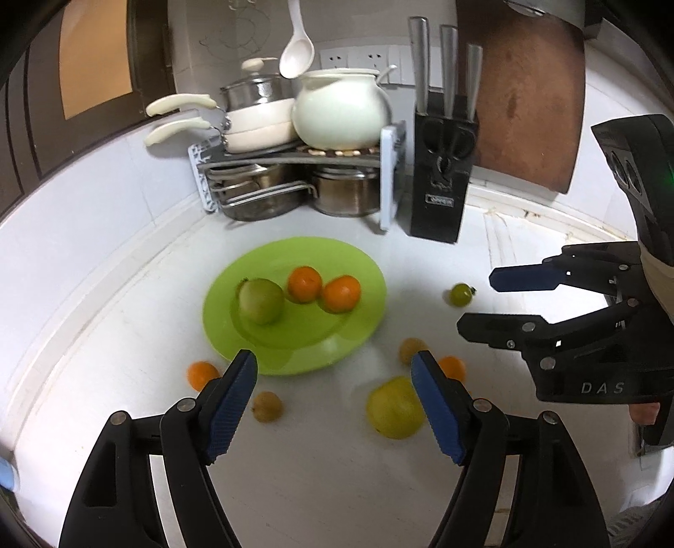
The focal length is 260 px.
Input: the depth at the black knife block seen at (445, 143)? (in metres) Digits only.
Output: 0.27
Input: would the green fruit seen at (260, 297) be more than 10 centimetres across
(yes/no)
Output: no
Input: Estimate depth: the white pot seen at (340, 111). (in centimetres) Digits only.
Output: 29
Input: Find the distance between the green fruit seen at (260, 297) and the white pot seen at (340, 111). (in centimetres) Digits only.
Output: 26
